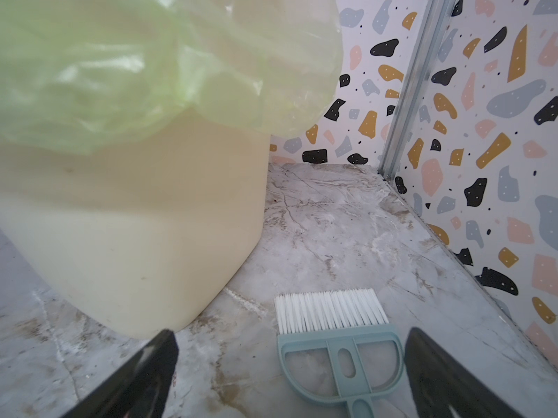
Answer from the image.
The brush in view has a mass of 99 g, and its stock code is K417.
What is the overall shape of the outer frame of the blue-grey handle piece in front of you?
Roughly a half circle
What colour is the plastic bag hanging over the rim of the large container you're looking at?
The plastic bag is a pale, translucent green.
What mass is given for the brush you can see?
The brush's mass is given as 99 g.
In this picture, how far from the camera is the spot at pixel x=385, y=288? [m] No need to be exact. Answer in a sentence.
The camera sees the spot at pixel x=385, y=288 at a depth of 0.25 m.
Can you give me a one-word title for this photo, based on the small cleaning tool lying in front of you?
Brush
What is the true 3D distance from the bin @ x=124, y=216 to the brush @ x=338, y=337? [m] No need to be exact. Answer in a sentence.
A straight line from the bin @ x=124, y=216 to the brush @ x=338, y=337 would be 0.19 m long.
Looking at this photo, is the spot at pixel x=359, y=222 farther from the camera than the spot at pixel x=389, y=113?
no
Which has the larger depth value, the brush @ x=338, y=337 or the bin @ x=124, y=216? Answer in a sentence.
Ranking the brush @ x=338, y=337 and the bin @ x=124, y=216 by depth, the farther comes out as the brush.
